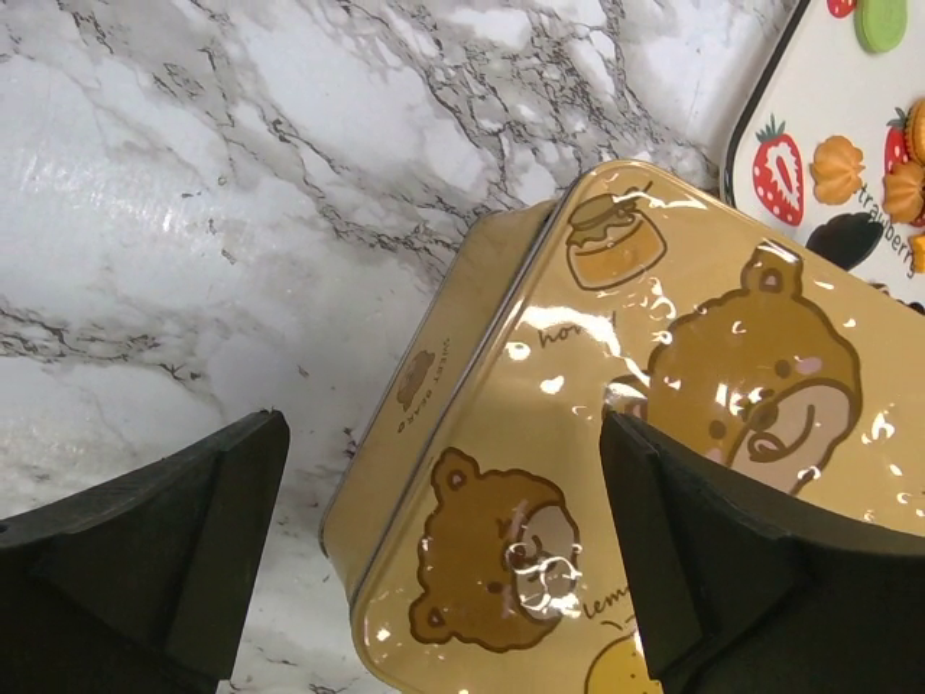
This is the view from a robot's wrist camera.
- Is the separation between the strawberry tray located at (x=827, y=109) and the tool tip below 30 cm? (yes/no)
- no
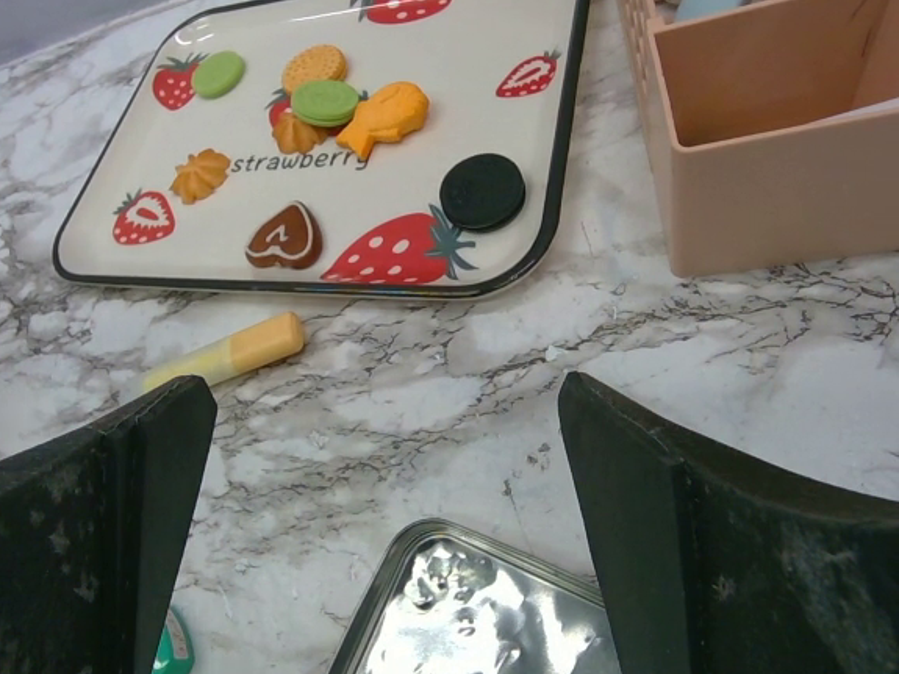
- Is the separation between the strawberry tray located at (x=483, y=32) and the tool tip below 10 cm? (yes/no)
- no
